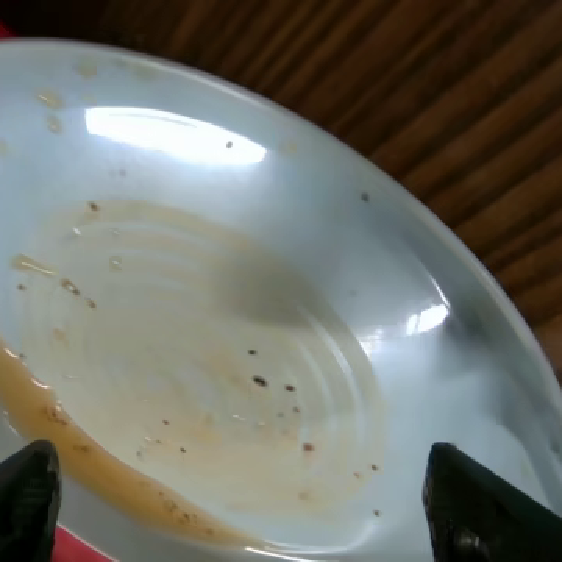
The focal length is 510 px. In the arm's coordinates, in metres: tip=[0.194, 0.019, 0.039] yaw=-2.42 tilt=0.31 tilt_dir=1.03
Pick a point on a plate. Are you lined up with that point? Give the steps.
Plate: at (172, 295)
Where the gripper would land: (283, 355)
Error right in the image ≈ -0.030 m
Error up in the image ≈ 0.010 m
Image right, in the arm's axes = (cos(yaw), sin(yaw)) = (cos(-2.42), sin(-2.42)) = (-0.751, -0.661)
Image up, in the arm's axes = (-sin(yaw), cos(yaw)) = (0.661, -0.751)
Move = error right · image right + error up · image up = -0.030 · (-0.751, -0.661) + 0.010 · (0.661, -0.751) = (0.029, 0.012) m
New position = tip + move = (0.194, 0.019) + (0.029, 0.012) = (0.223, 0.031) m
Length of the move = √(0.029² + 0.012²) = 0.031 m
Lined up (within 0.02 m)? 0.031 ≥ 0.02, so no
